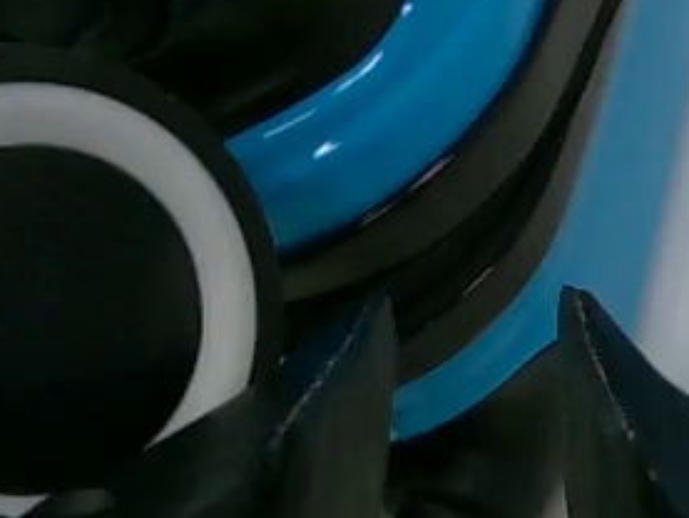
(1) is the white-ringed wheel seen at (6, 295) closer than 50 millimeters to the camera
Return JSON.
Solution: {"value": false}
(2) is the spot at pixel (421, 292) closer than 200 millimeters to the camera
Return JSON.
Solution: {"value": true}
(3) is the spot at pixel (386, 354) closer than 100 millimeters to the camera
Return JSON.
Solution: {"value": false}
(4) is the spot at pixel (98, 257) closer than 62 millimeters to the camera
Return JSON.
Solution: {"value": false}
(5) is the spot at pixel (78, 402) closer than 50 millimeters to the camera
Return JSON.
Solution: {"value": false}
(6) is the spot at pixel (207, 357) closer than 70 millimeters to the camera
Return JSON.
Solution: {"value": false}
